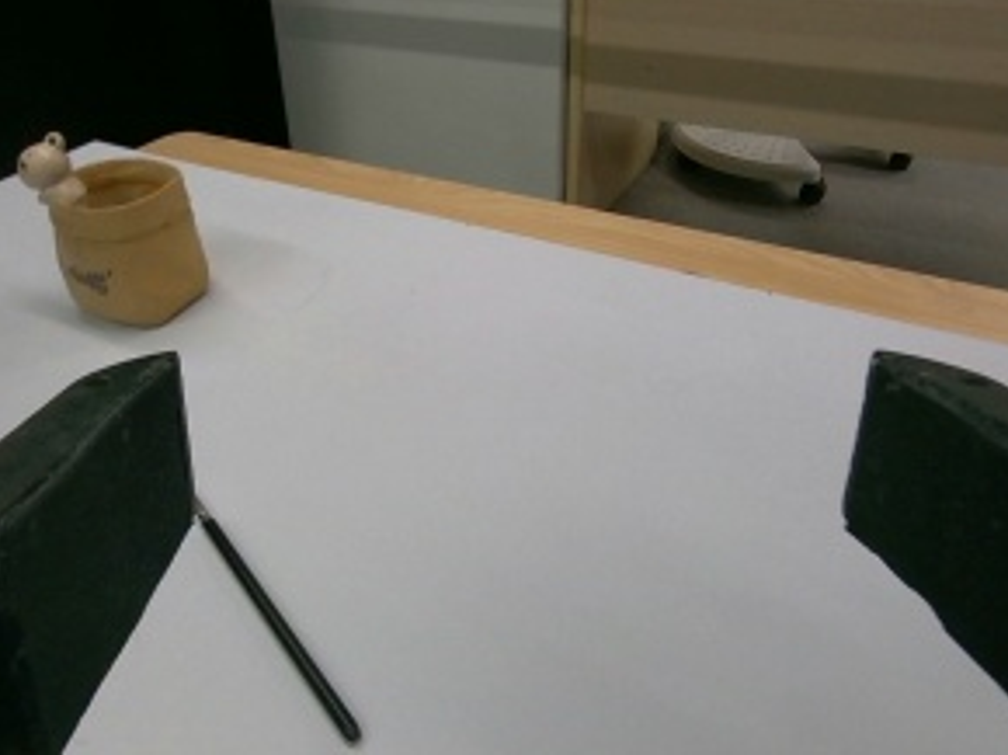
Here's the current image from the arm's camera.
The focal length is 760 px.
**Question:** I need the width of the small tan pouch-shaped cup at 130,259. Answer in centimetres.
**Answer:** Roughly 7.7 cm

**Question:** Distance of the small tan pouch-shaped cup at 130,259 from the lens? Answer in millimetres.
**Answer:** Roughly 412 mm

